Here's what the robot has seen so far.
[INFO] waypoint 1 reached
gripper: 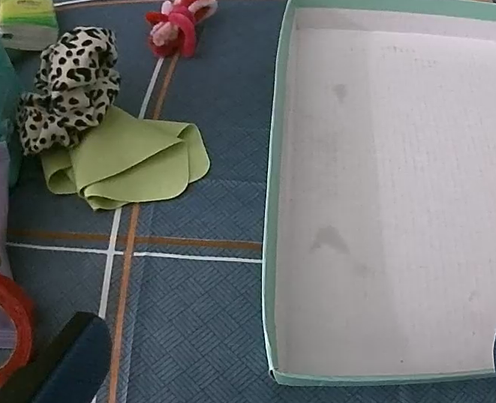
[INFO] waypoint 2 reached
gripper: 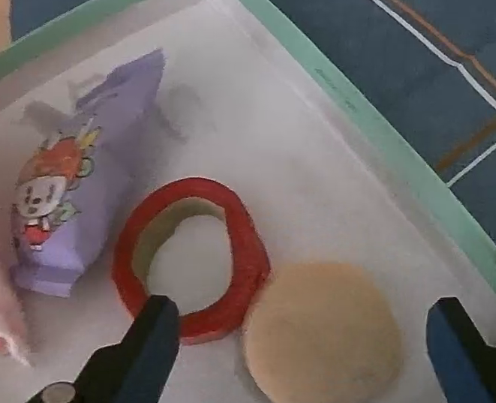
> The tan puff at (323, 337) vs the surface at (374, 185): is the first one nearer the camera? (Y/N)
Y.
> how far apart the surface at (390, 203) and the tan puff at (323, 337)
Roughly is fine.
Approximately 0.06 meters.
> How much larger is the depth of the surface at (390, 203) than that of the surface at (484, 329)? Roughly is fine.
Approximately 0.03 meters.
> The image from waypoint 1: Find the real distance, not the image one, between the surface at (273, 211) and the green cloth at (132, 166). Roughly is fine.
Approximately 0.08 meters.
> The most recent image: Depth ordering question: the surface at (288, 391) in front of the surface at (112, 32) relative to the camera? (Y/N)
Y.
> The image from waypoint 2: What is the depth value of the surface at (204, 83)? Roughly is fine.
Approximately 0.21 meters.
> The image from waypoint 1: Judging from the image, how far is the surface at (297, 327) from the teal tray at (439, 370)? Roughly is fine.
Approximately 0.07 meters.
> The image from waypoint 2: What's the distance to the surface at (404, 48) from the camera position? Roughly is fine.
Approximately 0.20 meters.
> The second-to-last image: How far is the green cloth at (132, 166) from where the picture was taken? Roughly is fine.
Approximately 0.24 meters.
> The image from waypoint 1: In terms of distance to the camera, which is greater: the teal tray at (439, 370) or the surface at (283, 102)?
The surface at (283, 102).
